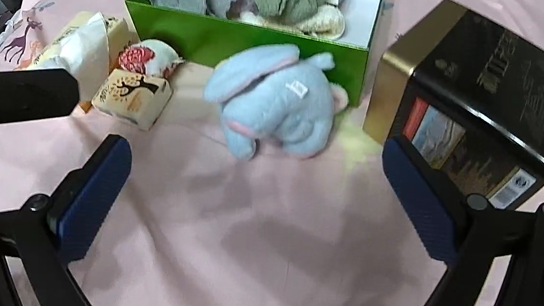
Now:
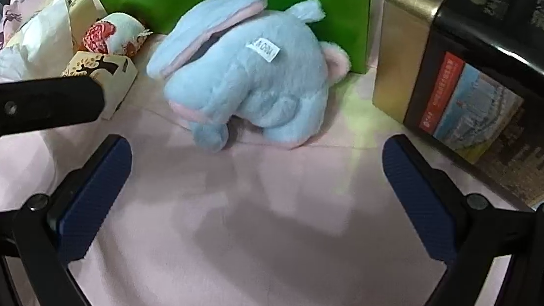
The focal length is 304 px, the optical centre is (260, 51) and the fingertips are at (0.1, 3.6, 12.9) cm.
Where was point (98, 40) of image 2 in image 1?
[136, 62]
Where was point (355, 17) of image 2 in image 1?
[354, 65]
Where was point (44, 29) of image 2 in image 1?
[85, 47]
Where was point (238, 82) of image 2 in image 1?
[280, 110]
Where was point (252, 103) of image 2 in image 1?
[285, 125]
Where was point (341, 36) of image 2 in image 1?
[342, 78]
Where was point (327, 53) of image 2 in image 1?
[333, 91]
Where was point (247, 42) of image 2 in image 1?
[286, 83]
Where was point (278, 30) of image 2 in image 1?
[306, 75]
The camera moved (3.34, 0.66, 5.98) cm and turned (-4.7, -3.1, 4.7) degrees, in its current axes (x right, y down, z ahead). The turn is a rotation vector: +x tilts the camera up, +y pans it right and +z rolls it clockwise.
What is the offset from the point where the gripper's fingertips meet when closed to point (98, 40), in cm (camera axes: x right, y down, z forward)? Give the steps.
Match in image 1: (136, 62)
Lens distortion: too large to triangulate
Depth ≈ 24.5 cm
Right of the camera ≈ -14.6 cm
Down from the camera ≈ -1.0 cm
From the fingertips = (right, down, depth) − fingertips = (-14.6, -1.0, 24.5) − (0.1, 3.6, 12.9) = (-14.7, -4.6, 11.6) cm
Between the fingers? no
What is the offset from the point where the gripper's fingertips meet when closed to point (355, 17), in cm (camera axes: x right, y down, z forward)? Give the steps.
Match in image 1: (354, 65)
Lens distortion: too large to triangulate
Depth ≈ 16.7 cm
Right of the camera ≈ 5.5 cm
Down from the camera ≈ -1.9 cm
From the fingertips = (right, down, depth) − fingertips = (5.5, -1.9, 16.7) − (0.1, 3.6, 12.9) = (5.4, -5.5, 3.8) cm
Between the fingers? no
